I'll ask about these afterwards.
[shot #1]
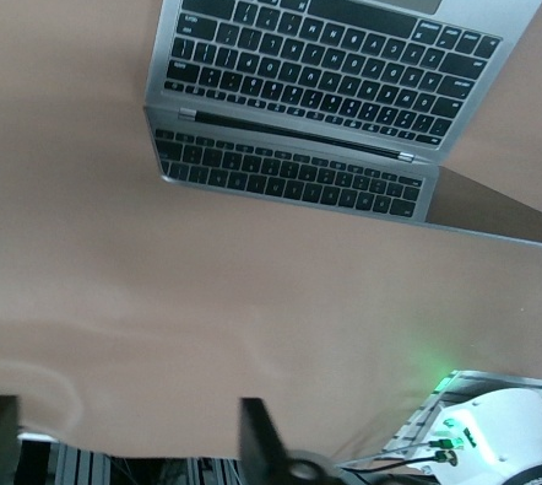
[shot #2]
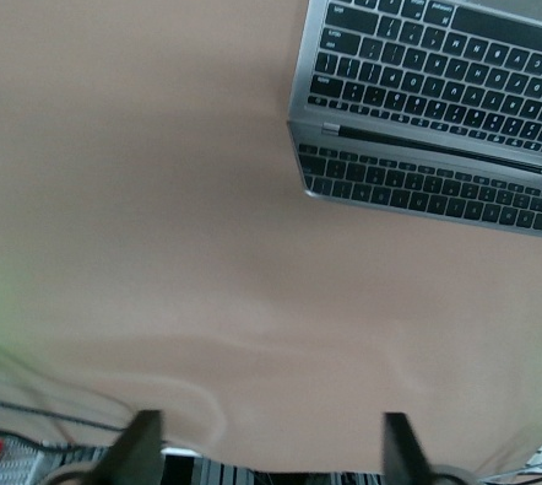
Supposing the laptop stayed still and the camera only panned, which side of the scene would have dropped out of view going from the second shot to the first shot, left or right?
left
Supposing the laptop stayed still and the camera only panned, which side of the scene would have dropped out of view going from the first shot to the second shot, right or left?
right
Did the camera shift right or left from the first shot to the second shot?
left
